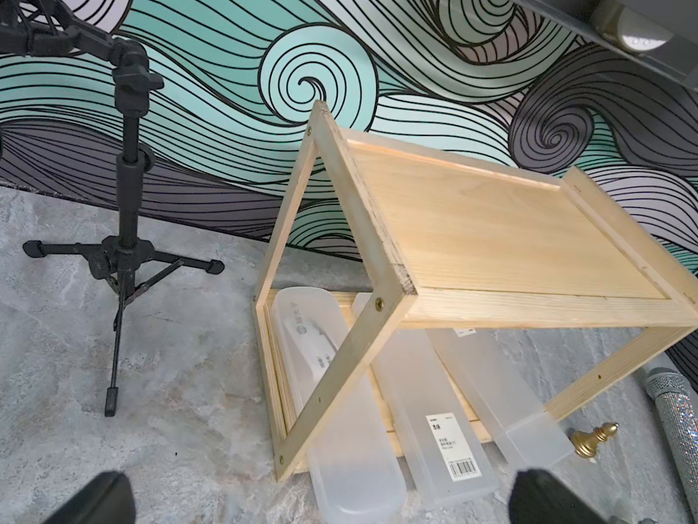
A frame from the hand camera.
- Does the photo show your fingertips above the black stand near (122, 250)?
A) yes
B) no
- B
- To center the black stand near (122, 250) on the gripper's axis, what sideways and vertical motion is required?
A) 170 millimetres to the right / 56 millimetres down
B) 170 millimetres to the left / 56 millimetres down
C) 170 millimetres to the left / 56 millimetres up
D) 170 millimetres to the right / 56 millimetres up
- B
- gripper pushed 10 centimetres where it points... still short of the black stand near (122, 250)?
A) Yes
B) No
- A
